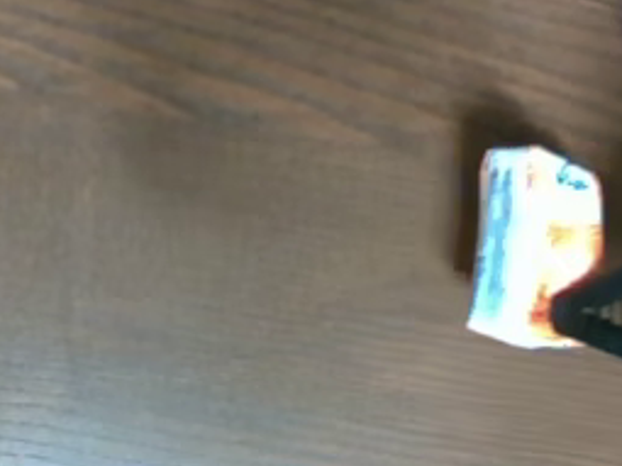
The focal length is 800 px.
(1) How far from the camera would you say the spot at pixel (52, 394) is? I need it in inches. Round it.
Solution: about 13 inches
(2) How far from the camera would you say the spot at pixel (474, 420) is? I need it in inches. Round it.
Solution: about 14 inches
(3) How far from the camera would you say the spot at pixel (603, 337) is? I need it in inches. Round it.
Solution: about 12 inches
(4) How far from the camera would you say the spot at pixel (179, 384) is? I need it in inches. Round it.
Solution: about 13 inches
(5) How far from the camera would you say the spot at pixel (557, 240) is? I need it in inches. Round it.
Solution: about 13 inches
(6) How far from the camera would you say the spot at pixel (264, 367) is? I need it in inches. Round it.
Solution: about 14 inches
